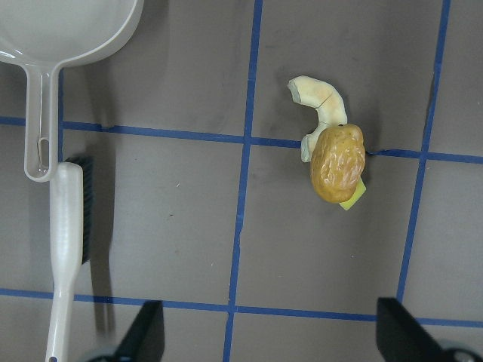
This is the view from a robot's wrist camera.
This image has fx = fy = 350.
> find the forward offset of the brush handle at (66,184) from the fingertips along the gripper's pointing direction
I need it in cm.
24.4 centimetres.
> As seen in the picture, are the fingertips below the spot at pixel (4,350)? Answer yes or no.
No.
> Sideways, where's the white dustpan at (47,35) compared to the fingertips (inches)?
Left: 10.0 inches.
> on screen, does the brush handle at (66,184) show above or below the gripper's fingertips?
Above.
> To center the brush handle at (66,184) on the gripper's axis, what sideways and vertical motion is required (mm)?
Left: 217 millimetres, up: 30 millimetres.
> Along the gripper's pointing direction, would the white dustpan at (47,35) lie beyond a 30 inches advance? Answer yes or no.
No.
